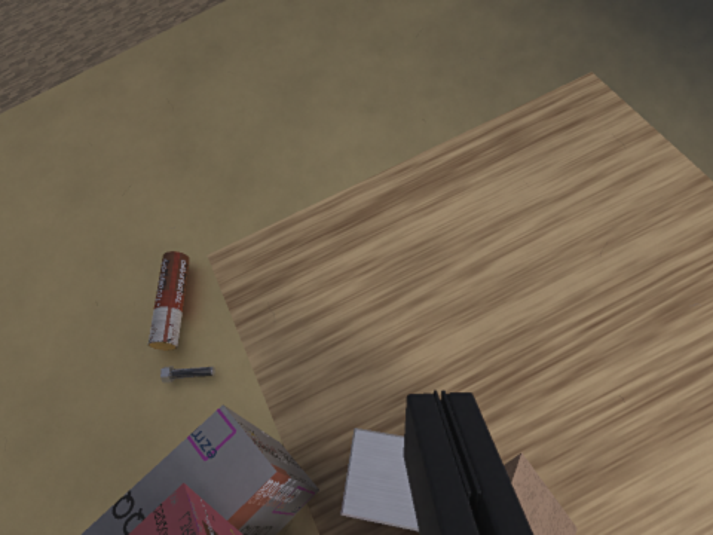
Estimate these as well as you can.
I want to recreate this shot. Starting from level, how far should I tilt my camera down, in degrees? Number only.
63

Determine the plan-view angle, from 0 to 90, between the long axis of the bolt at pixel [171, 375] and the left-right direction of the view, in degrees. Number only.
3

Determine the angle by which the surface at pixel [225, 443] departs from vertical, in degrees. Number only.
90

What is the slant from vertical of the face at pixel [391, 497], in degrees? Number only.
90

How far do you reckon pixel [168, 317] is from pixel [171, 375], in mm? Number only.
37

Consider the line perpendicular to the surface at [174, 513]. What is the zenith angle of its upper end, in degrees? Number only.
40

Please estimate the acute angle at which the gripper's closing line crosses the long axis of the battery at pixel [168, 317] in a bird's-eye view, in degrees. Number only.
88

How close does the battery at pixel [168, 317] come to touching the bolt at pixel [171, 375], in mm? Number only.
12

